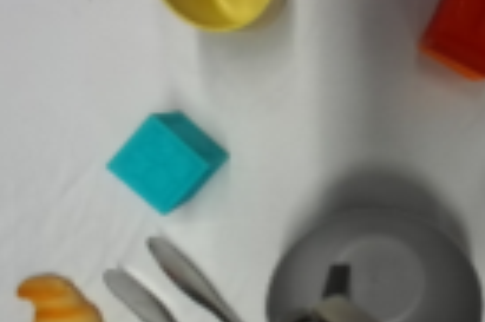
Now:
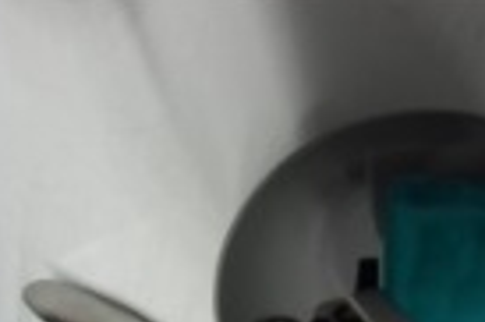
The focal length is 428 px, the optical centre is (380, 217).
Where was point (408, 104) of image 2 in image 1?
[396, 199]
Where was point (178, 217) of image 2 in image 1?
[248, 222]
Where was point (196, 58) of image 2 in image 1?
[291, 143]
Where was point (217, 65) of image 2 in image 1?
[301, 149]
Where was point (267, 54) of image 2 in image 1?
[330, 152]
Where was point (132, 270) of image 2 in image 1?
[207, 244]
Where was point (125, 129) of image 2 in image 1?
[238, 166]
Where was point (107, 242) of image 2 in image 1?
[200, 224]
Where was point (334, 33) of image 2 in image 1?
[368, 153]
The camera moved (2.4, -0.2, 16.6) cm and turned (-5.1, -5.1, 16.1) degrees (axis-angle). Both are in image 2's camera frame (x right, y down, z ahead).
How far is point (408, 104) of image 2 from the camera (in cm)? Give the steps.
Same point in image 1: (396, 199)
Lens distortion: small
Corrected for the turn = (396, 199) rotated by (5.1, 5.1, -16.1) degrees = (423, 152)
Parallax in y = 152 − 104 = 48 px
Pixels from centre = 152 − 217 = -65 px
Depth = (focal length × move down − pixels from centre × move ahead) ÷ parallax = (428 × (-0.2) − (-65) × 16.6) ÷ 48 = (-85.6 − (-1079)) ÷ 48 = 993.4 ÷ 48 = 20.7 cm
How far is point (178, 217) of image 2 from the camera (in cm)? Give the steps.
Same point in image 1: (248, 222)
Lens distortion: small
Corrected for the turn = (248, 222) rotated by (5.1, 5.1, -16.1) degrees = (289, 215)
Parallax in x = 289 − 178 = 111 px
Pixels from centre = 289 − 380 = -91 px
Depth = (focal length × move right − pixels from centre × move ahead) ÷ parallax = (428 × 2.4 − (-91) × 16.6) ÷ 111 = (1027.2 − (-1510.6)) ÷ 111 = 2537.8 ÷ 111 = 22.9 cm
